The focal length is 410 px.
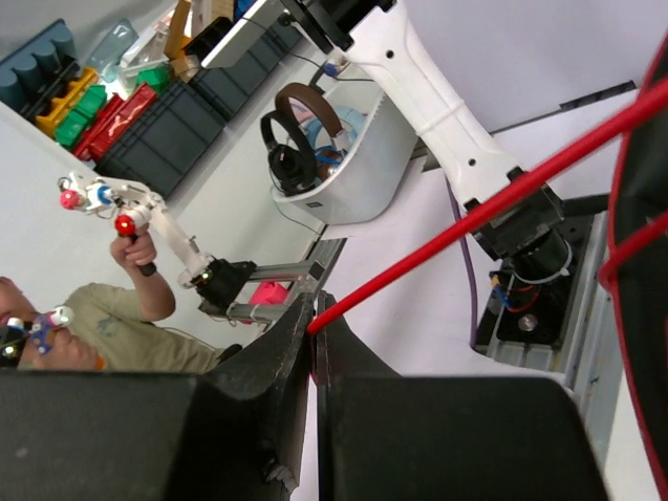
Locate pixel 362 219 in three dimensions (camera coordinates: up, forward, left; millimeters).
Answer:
(63, 840, -58)

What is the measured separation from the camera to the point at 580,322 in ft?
1.35

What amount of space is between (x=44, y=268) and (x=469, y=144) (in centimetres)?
190.4

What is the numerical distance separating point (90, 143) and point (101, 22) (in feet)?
2.30

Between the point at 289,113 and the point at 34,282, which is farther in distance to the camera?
the point at 34,282

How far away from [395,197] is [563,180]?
1.114 feet

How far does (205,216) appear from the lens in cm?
210.1

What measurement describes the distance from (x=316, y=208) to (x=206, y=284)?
0.34 metres

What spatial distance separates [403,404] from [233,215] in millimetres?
2231

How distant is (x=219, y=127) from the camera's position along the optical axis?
2.19 m

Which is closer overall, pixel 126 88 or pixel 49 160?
pixel 49 160

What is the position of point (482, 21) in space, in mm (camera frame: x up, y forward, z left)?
(329, 588, -214)

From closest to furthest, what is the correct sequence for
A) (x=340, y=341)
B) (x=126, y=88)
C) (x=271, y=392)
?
(x=271, y=392) → (x=340, y=341) → (x=126, y=88)

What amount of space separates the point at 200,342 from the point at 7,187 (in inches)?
44.69

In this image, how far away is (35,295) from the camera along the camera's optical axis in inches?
66.26

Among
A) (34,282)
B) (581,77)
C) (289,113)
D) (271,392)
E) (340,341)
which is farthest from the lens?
(34,282)

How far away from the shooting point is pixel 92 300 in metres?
1.28

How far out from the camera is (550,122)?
64.3 centimetres

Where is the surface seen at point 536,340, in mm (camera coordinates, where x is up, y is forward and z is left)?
(-93, 423, -211)

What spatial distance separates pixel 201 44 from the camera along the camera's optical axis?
2.15 m

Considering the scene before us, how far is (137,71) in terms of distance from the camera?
2037 mm

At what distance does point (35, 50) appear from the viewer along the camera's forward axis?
1846 millimetres

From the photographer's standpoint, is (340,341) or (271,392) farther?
(340,341)
